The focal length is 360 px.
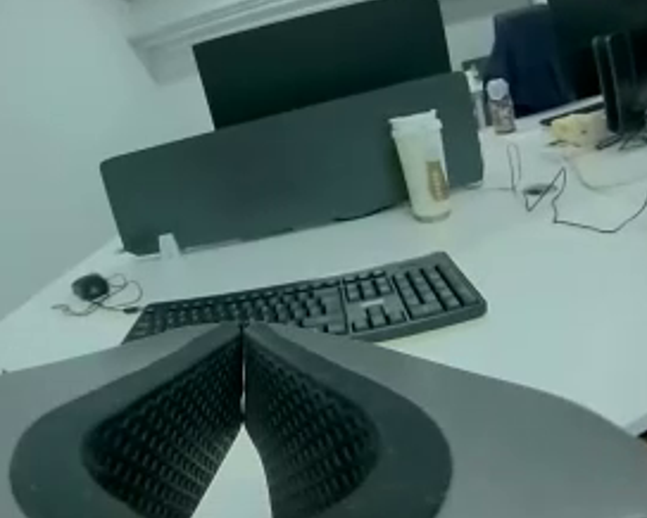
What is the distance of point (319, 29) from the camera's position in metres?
0.718

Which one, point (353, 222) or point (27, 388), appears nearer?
point (27, 388)

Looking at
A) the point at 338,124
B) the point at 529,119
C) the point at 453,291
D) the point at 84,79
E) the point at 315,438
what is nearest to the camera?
the point at 315,438

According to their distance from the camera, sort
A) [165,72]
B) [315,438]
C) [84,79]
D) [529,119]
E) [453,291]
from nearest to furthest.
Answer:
[315,438] → [453,291] → [529,119] → [84,79] → [165,72]

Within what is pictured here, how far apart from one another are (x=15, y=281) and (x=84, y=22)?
2.058 meters

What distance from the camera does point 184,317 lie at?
1.608ft

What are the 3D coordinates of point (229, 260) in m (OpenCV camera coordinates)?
(-0.185, 0.007, 0.712)

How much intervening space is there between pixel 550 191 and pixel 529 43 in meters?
1.119

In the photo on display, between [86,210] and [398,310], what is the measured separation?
6.627ft

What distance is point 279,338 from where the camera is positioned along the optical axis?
0.347 ft

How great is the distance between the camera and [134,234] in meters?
0.758

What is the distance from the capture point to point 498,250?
20.64 inches

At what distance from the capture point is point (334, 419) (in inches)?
3.30

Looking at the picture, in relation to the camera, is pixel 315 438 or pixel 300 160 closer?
pixel 315 438

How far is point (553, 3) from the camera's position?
29.40 inches

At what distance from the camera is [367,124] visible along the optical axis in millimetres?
693

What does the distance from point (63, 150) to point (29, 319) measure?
1.548 meters

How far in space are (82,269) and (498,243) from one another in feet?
2.996

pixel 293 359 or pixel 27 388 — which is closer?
pixel 27 388

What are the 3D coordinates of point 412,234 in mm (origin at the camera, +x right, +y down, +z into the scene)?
(158, -40, 653)

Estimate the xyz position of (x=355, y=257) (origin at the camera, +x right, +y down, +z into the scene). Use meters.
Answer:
(0.053, -0.001, 0.615)

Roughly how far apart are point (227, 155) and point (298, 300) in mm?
372

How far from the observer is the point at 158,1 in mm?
2696
